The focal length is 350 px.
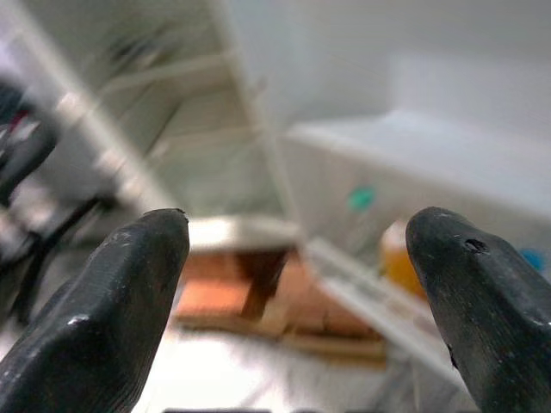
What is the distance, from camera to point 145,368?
0.07 metres

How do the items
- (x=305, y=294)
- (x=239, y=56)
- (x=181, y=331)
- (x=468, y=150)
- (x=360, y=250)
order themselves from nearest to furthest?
1. (x=468, y=150)
2. (x=239, y=56)
3. (x=360, y=250)
4. (x=305, y=294)
5. (x=181, y=331)

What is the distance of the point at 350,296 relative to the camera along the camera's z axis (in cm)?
59.8

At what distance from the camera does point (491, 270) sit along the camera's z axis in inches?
2.55

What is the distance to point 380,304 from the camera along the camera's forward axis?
1.811 ft

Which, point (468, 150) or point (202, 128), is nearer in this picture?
point (468, 150)

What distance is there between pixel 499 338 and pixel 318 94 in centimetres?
39.7

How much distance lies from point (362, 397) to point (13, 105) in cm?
129.5

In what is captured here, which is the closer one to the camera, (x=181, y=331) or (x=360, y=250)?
(x=360, y=250)

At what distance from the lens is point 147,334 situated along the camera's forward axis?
7.2 cm

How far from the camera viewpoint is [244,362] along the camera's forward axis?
90.3 cm

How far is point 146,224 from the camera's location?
0.259 ft

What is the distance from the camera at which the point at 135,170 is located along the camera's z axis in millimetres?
790

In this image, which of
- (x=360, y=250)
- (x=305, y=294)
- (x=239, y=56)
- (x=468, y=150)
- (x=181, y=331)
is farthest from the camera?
(x=181, y=331)

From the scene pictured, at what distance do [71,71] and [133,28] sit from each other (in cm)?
24.5

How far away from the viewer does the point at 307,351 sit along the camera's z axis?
87.3 cm

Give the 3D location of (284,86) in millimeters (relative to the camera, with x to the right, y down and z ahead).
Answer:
(7, -140, 420)

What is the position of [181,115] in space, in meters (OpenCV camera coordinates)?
(-0.245, -0.220, 0.876)

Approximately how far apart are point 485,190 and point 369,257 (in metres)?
0.27

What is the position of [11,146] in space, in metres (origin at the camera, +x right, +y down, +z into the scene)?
(-0.809, -0.170, 1.048)

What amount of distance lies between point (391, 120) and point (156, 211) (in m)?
0.33

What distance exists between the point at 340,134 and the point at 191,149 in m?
0.48

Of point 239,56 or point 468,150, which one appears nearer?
point 468,150
